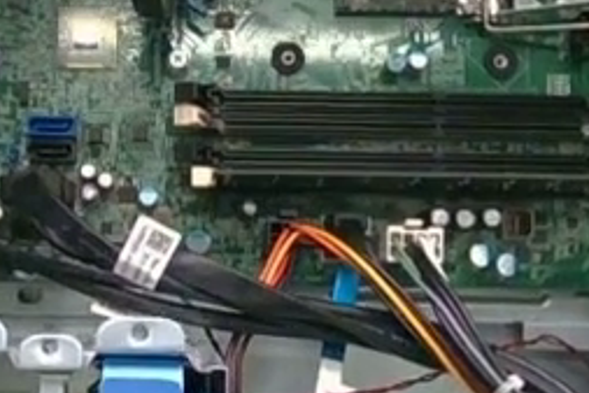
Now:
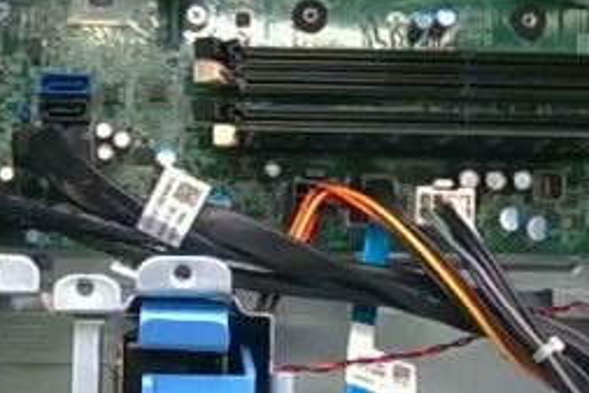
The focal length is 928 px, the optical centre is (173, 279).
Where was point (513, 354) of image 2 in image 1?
[474, 391]
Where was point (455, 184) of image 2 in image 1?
[425, 223]
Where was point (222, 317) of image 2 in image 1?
[177, 374]
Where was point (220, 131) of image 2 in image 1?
[198, 173]
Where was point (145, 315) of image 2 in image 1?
[106, 370]
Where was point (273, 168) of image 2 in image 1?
[250, 207]
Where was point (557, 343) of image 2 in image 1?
[516, 380]
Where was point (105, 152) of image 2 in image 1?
[90, 191]
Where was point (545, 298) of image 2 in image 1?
[516, 331]
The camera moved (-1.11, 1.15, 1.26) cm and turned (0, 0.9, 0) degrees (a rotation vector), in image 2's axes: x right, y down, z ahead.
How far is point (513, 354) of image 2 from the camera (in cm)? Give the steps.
Match in image 1: (474, 391)
Lens distortion: small
Without the rotation = (474, 391) rotated by (0, -0.9, 0) degrees = (458, 390)
Parallax in x = 458 - 513 = -55 px
Pixels from centre = 458 - 173 = 285 px
Depth = (focal length · move right - pixels from centre · move ahead) / parallax = (928 · (-1.11) - 285 · 1.26) / (-55) = (-1030.08 - 359.1) / (-55) = -1389.18 / (-55) = 25.3 cm
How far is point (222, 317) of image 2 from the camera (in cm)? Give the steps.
Match in image 1: (177, 374)
Lens distortion: small
Without the rotation = (177, 374) rotated by (0, -0.9, 0) degrees = (162, 374)
Parallax in x = 162 - 222 = -60 px
Pixels from centre = 162 - 173 = -11 px
Depth = (focal length · move right - pixels from centre · move ahead) / parallax = (928 · (-1.11) - (-11) · 1.26) / (-60) = (-1030.08 - (-13.86)) / (-60) = -1016.22 / (-60) = 16.9 cm
